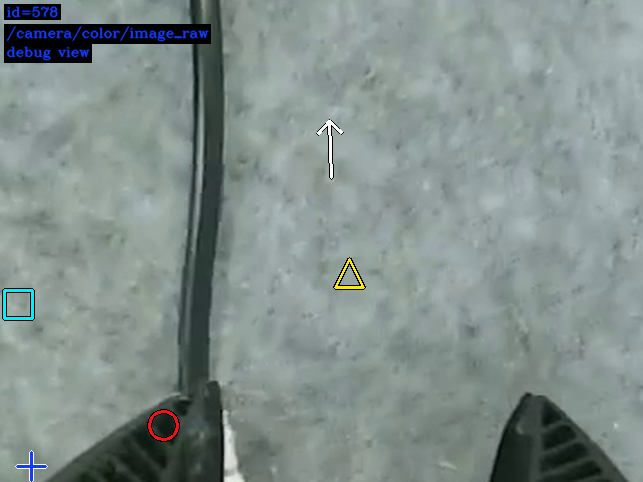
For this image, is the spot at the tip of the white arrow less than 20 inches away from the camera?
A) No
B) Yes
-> B
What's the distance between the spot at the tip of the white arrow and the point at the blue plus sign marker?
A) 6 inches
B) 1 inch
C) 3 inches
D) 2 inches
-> C
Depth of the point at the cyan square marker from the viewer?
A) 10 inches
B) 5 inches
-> B
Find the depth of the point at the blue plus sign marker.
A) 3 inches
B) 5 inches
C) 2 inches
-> B
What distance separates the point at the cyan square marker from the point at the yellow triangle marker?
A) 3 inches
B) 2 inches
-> B
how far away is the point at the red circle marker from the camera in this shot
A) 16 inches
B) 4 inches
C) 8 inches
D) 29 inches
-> B
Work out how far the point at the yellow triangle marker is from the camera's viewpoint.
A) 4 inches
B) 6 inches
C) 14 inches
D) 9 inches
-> B
